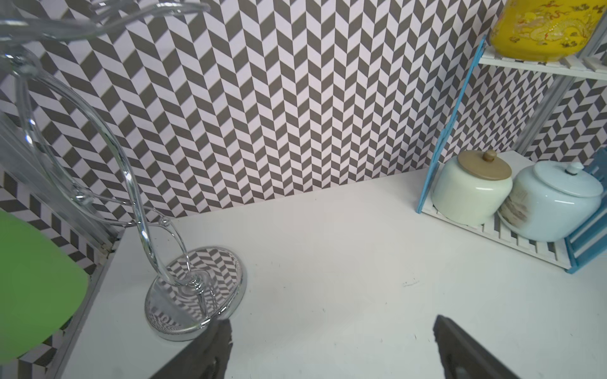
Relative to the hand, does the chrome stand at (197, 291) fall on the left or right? left
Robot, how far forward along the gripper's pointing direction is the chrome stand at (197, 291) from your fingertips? 18.2 centimeters
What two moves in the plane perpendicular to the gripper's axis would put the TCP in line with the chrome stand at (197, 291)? 20.1 centimeters to the left, then 18.6 centimeters down
